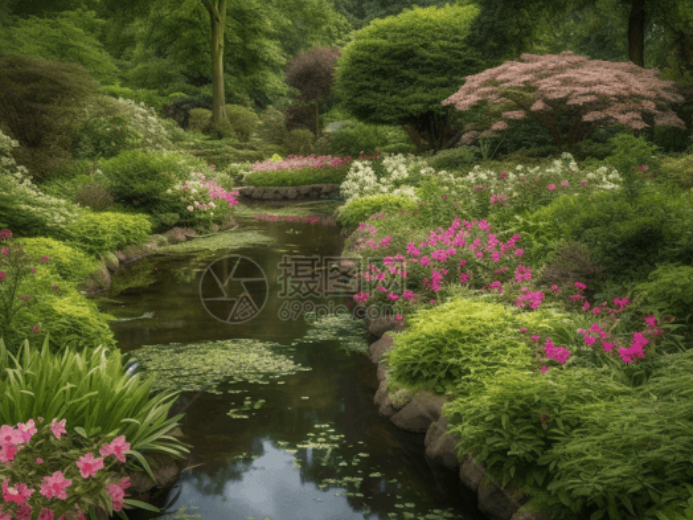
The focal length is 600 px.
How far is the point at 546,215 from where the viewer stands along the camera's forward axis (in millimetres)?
7022

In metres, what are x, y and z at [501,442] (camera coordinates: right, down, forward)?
(0.87, 1.03, 3.39)

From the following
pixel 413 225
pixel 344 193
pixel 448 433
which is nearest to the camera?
pixel 448 433

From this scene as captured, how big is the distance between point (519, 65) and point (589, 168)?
3186 mm

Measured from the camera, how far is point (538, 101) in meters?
11.8

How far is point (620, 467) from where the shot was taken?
2736 mm

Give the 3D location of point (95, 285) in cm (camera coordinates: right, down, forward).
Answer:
(-348, 35, 801)

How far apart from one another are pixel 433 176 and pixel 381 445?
8615mm

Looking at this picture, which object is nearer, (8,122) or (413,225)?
(413,225)

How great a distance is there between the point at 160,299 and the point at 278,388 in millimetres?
3237

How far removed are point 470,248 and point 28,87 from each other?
30.1ft

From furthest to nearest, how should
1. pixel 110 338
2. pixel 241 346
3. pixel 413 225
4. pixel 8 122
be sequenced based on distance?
pixel 8 122 > pixel 413 225 > pixel 241 346 > pixel 110 338

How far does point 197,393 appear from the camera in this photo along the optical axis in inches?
197

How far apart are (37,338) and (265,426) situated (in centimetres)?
186

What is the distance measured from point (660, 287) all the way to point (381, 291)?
2865mm

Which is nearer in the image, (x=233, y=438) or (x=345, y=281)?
(x=233, y=438)

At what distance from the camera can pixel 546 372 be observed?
150 inches

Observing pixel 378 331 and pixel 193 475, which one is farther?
pixel 378 331

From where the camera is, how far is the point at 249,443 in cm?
427

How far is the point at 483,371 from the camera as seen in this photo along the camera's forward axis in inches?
165

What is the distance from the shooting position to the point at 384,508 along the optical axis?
356 centimetres

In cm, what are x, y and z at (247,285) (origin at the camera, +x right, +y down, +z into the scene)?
(-147, 38, 874)

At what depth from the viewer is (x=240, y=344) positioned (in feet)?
20.4
